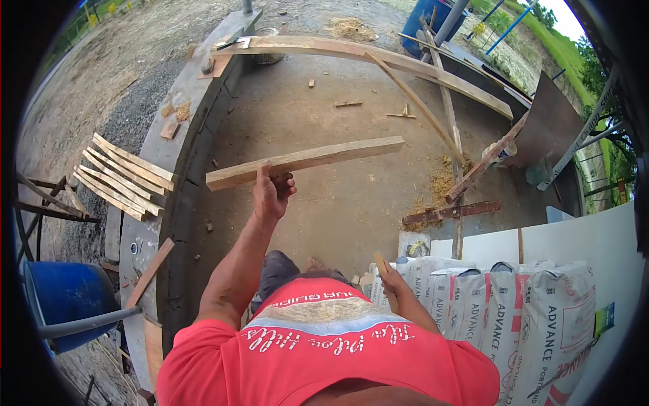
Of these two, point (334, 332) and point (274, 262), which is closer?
point (334, 332)

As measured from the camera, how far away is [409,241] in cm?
129.1

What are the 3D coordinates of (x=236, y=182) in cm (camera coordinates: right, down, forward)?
(-20.0, -4.5, 41.2)

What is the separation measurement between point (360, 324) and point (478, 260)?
3.083ft

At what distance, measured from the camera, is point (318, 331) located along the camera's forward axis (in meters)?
0.25

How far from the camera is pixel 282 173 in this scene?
1.484 feet

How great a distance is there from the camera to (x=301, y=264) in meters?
1.30

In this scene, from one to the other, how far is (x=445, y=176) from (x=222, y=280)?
172.7 centimetres

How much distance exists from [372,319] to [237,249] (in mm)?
266

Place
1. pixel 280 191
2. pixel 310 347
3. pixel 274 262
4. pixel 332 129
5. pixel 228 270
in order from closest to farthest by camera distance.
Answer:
pixel 310 347 → pixel 228 270 → pixel 280 191 → pixel 274 262 → pixel 332 129

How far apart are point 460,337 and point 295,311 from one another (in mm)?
518

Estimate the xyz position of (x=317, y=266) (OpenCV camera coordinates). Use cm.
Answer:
(-8.3, 38.9, 126.1)

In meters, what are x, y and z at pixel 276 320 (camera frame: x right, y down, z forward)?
(-0.075, 0.162, 0.249)

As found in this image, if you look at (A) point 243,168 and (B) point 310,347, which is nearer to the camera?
(B) point 310,347

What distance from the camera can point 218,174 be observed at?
391 mm

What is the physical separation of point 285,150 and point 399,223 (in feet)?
3.21

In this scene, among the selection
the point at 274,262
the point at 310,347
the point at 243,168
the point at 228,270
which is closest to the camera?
the point at 310,347

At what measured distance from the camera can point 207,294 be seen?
297 mm

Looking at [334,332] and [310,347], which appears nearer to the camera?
[310,347]

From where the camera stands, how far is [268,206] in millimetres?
399

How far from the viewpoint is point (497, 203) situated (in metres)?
0.78

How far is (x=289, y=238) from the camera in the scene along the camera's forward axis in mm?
1332

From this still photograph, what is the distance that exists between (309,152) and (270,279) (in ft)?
1.36
